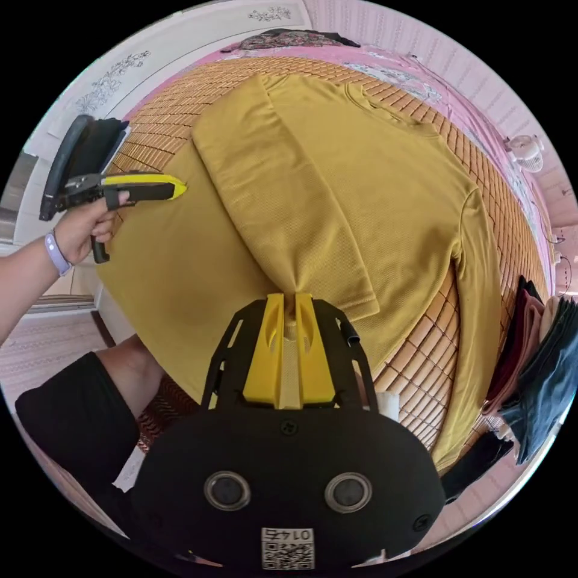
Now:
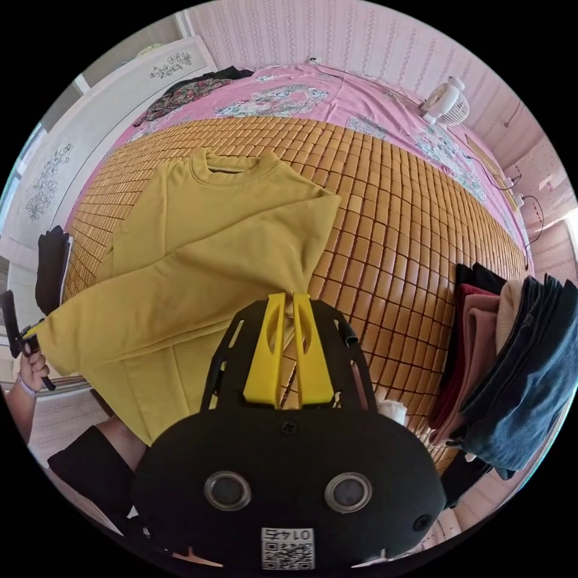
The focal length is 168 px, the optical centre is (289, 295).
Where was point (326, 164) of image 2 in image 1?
[459, 155]
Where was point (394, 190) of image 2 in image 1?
[496, 200]
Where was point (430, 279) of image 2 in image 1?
[508, 275]
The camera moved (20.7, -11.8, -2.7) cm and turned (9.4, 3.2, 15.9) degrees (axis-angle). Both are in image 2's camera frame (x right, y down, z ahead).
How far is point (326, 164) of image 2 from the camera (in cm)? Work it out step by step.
Same point in image 1: (459, 155)
Lens distortion: too large to triangulate
Depth ≈ 27.2 cm
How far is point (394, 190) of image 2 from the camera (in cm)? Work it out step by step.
Same point in image 1: (496, 200)
Lens distortion: too large to triangulate
Depth ≈ 26.0 cm
